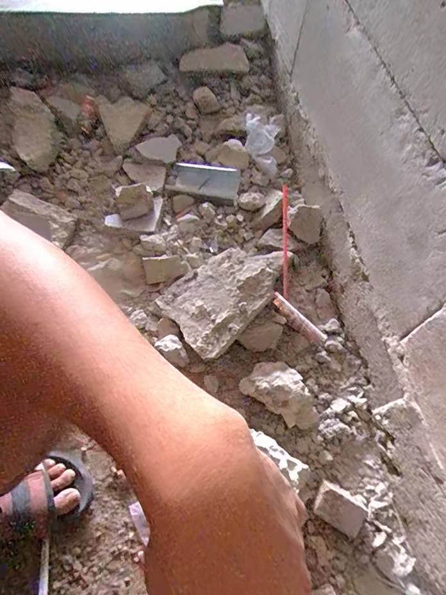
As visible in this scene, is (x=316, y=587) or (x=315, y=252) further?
(x=315, y=252)

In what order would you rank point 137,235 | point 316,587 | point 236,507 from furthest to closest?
point 137,235 > point 316,587 > point 236,507

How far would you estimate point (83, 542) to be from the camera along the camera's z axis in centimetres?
52.3

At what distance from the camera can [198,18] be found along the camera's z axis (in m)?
0.791

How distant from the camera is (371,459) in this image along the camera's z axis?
578 mm

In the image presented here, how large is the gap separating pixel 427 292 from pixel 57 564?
603mm

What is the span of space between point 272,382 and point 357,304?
19.0 centimetres

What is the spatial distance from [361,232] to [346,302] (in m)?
0.135

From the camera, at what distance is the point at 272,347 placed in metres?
0.624

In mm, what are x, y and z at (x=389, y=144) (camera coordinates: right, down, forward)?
(214, -197, 475)

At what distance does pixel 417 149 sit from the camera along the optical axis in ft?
1.368

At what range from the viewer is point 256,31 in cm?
92.5

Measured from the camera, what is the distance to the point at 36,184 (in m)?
0.806

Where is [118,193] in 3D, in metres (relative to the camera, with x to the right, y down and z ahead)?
(-0.206, -0.204, 0.727)

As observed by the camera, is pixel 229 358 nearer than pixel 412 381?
No

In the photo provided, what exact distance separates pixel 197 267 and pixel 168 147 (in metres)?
0.407

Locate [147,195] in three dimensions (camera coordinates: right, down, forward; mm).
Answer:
(-151, -205, 739)

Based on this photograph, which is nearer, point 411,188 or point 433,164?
point 433,164

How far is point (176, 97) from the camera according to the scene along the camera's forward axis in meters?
0.870

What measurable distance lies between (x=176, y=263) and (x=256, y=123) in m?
0.382

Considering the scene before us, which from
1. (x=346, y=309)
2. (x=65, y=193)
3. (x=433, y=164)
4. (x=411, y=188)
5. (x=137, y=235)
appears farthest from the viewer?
(x=65, y=193)

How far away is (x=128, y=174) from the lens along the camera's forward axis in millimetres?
832

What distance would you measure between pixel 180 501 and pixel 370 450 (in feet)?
1.734
